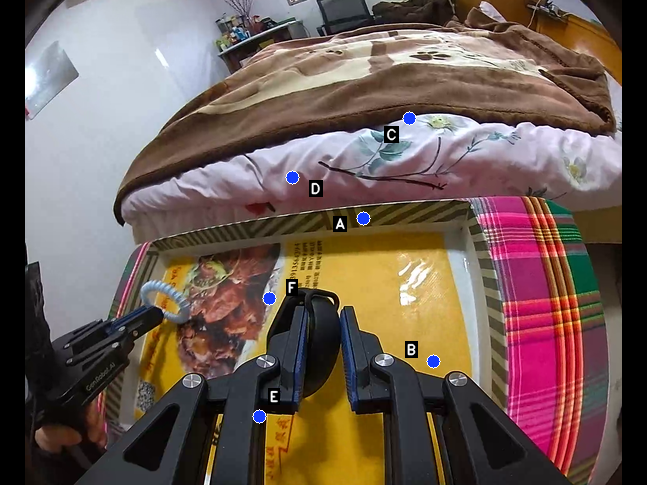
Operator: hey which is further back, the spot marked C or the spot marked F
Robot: the spot marked C
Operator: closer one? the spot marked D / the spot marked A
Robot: the spot marked A
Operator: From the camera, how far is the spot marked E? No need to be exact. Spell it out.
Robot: five centimetres
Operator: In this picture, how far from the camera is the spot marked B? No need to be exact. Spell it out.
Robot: twelve centimetres
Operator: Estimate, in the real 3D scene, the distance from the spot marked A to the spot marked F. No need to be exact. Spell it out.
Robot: nine centimetres
